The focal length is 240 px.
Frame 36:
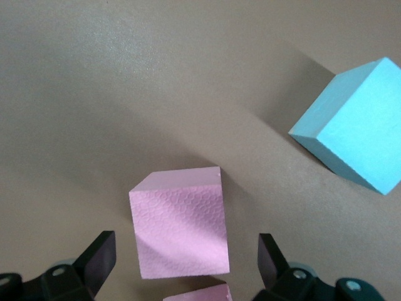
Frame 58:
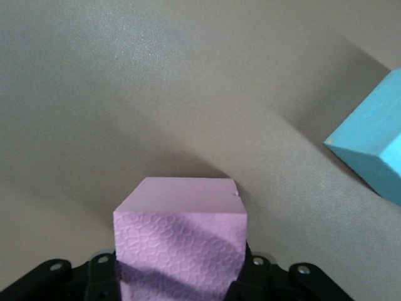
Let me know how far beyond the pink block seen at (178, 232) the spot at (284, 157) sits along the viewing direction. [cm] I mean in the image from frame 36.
by 5.4 cm
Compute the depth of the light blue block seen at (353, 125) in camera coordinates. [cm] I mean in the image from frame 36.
I'd say 14.5 cm.
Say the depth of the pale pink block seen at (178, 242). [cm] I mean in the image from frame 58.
Depth: 10.8 cm.
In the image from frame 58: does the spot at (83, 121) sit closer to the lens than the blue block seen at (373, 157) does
no
